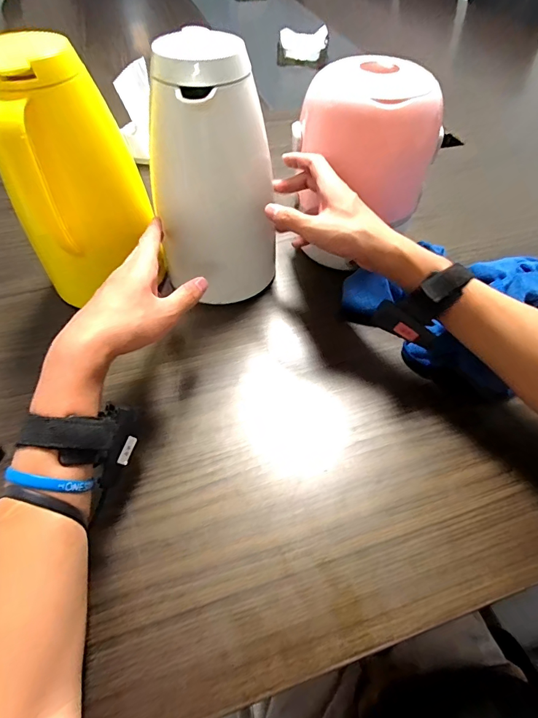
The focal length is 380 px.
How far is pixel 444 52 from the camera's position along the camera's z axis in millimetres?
1693

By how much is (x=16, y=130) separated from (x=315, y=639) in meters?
0.474

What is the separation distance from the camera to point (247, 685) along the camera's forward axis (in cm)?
27.7

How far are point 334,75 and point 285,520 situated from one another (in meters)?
0.469

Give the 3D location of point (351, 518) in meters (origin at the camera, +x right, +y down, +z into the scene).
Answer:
(0.075, 0.145, 0.344)

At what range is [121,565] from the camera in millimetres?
324

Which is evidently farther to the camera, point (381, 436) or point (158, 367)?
point (158, 367)

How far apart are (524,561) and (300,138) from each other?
489 millimetres

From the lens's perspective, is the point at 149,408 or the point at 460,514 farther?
the point at 149,408

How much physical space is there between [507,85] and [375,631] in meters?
1.956

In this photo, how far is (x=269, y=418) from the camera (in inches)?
16.04

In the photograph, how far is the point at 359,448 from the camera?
0.383 meters

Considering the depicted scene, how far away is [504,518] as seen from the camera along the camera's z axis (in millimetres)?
345

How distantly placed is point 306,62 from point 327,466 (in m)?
1.130

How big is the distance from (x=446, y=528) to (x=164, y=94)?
47.1 cm

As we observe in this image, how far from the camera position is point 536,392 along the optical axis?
34.4 centimetres

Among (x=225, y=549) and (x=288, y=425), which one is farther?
(x=288, y=425)

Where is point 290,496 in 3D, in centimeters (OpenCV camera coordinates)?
(2.0, 13.0, 35.7)

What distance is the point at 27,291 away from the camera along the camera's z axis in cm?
50.8

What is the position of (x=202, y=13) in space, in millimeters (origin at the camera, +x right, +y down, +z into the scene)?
(-261, -1351, 1478)

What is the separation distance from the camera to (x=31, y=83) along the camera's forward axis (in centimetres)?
31.9
